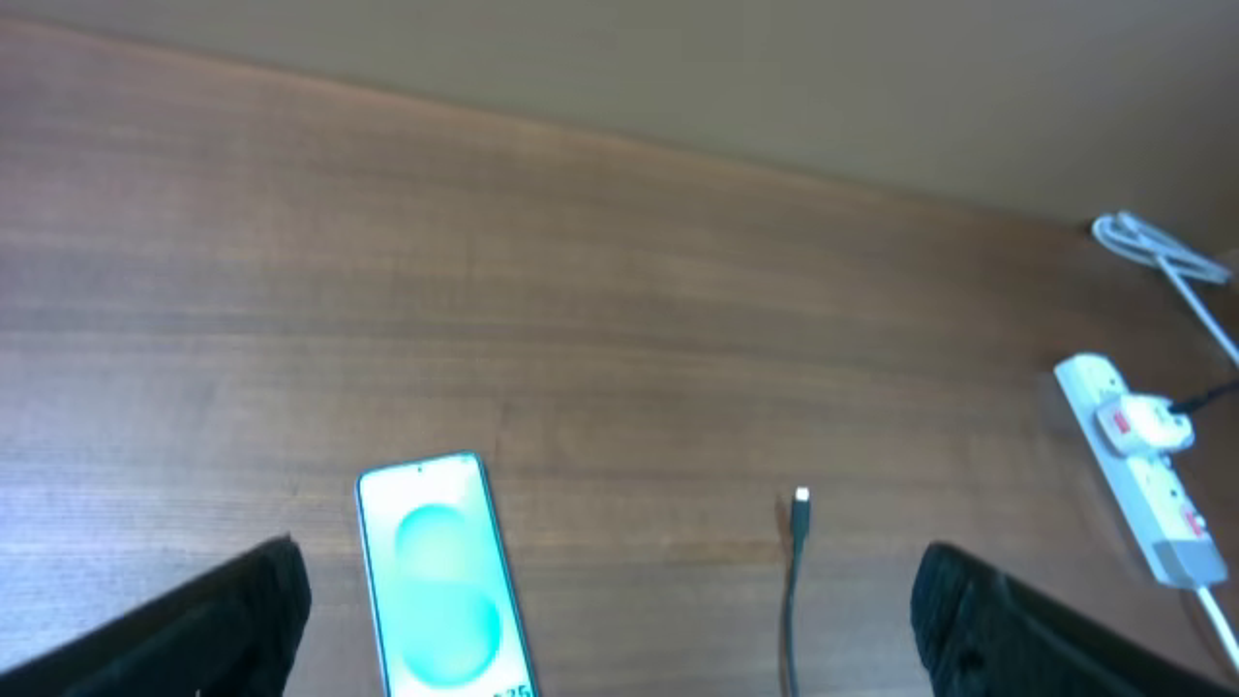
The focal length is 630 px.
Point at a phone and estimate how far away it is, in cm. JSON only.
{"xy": [453, 655], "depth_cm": 31.7}
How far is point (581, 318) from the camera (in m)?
0.461
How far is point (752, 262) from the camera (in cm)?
55.0
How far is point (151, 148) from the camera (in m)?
0.426
